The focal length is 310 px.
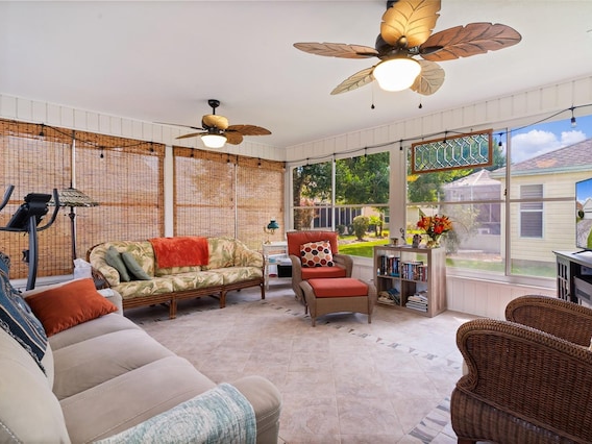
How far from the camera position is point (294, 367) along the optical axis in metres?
2.47

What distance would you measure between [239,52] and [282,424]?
2.78m

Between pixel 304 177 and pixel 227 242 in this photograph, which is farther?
pixel 304 177

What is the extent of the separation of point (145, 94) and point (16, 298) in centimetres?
270

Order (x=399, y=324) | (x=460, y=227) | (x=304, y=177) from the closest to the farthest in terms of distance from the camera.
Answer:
(x=399, y=324) → (x=460, y=227) → (x=304, y=177)

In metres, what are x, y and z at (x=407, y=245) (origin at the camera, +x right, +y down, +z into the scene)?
(1.54, 0.32, 4.20)

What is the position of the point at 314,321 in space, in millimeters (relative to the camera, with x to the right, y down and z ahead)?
(206, 1083, 3355)

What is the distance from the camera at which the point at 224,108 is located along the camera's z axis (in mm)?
3997

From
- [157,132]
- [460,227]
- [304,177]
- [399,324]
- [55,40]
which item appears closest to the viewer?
[55,40]

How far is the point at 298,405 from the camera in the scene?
6.47 feet

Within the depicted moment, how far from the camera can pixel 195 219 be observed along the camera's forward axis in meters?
5.16

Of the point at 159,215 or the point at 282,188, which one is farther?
the point at 282,188

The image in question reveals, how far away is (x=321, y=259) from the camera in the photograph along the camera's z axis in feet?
14.5

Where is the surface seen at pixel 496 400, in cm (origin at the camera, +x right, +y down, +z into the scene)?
(87, 78, 130)

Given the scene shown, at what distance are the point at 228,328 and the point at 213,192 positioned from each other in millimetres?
2692

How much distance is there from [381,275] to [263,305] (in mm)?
1690

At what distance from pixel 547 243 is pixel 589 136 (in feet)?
3.92

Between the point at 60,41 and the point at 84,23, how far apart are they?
403 mm

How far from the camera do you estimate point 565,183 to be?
3222 mm

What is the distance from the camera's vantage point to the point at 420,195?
4.40 m

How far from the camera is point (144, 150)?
466 centimetres

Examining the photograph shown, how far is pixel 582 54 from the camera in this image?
2.57 m
